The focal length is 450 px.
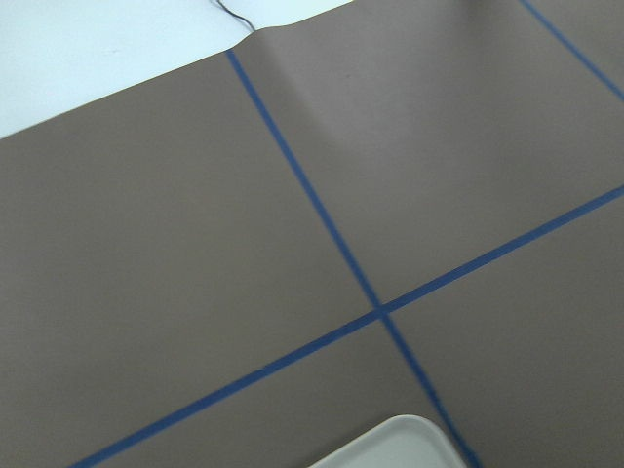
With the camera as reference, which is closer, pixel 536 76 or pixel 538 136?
pixel 538 136

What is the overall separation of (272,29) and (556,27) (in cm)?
37.3

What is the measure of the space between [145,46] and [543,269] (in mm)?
697

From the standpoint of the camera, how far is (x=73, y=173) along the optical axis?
0.55 m

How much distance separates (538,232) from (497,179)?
0.07m

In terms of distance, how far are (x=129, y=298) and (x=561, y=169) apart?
0.49 m

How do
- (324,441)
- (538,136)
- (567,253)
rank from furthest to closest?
(538,136)
(567,253)
(324,441)

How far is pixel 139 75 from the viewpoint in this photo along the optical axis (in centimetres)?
73.9

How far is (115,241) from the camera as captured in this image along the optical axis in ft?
1.66

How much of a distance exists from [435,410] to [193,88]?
473mm

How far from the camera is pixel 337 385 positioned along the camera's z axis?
0.43m

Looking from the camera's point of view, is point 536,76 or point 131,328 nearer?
point 131,328

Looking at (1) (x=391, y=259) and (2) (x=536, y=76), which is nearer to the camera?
(1) (x=391, y=259)

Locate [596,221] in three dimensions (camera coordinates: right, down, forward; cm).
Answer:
(29.9, -1.6, 47.8)

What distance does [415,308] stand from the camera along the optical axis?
454 mm

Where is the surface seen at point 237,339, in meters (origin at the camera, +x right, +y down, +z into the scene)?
(-0.075, 0.103, 0.454)

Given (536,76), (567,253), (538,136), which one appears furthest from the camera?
(536,76)

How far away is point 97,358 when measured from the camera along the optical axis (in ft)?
1.50

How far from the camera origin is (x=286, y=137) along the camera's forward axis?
0.55m

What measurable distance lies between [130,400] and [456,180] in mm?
410

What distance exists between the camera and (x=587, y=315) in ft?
1.44

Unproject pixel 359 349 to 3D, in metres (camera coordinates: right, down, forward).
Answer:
(0.046, 0.110, 0.443)

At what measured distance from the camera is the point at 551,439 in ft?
1.31
